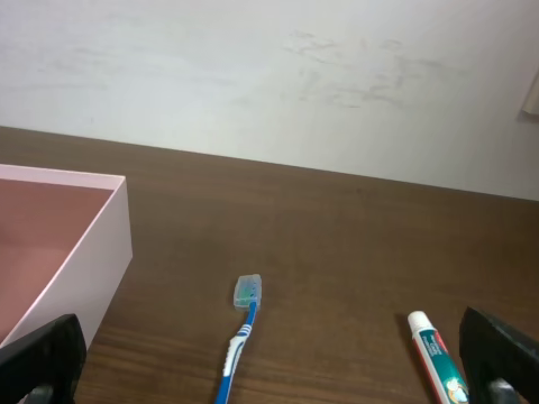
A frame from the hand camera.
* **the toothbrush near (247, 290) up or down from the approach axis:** down
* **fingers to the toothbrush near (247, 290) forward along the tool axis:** 20 cm
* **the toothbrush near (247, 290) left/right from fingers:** left by 1 cm
